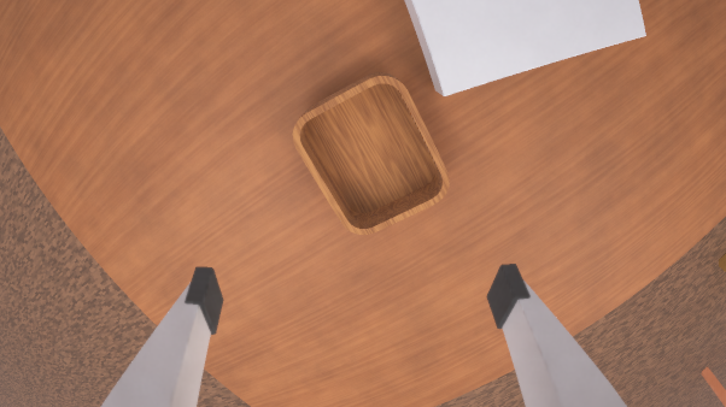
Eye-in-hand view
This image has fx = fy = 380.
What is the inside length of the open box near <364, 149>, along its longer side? around 88 millimeters
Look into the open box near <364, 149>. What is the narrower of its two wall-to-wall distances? around 73 millimeters
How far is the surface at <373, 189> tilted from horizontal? around 0°
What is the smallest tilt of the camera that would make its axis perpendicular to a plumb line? around 66°
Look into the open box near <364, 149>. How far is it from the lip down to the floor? around 26 millimeters
